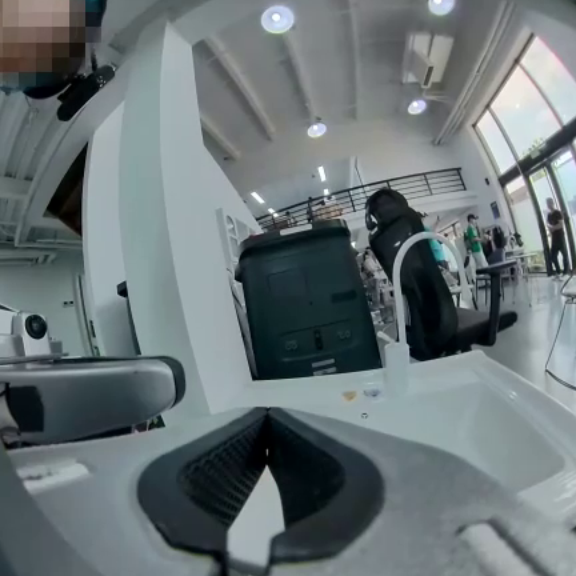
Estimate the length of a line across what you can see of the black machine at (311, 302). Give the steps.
Actual size ≈ 53.1 cm
Endpoints: (247, 316), (366, 291)
Size in the image = √((366 − 247)² + (316 − 291)²) = 122 px
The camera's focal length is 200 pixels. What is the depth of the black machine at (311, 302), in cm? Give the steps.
Distance from the camera = focal length × actual size ÷ size in the image = 200 × 53.1 ÷ 122 = 87.0 cm
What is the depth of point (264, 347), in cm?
85.2
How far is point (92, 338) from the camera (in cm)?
285.2
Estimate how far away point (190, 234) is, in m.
0.51
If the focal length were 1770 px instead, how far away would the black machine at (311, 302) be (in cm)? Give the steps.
Distance from the camera = focal length × actual size ÷ size in the image = 1770 × 53.1 ÷ 122 = 770.4 cm
